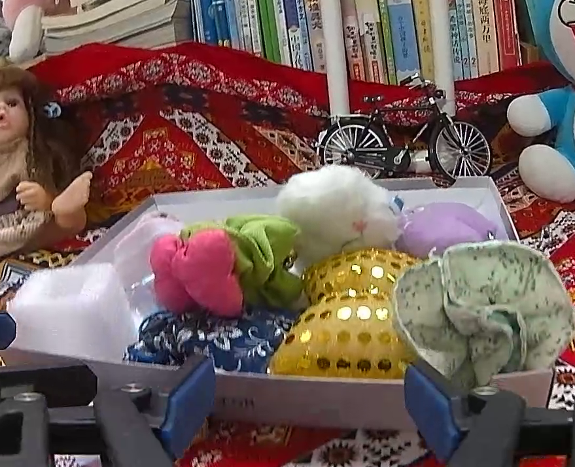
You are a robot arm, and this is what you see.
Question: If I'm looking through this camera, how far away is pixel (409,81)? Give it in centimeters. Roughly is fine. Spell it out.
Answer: Fifty-one centimetres

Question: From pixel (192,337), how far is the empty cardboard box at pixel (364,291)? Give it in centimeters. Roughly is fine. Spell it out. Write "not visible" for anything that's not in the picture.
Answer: not visible

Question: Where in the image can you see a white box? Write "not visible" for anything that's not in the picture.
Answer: (320,397)

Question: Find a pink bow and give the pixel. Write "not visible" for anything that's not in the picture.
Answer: (195,273)

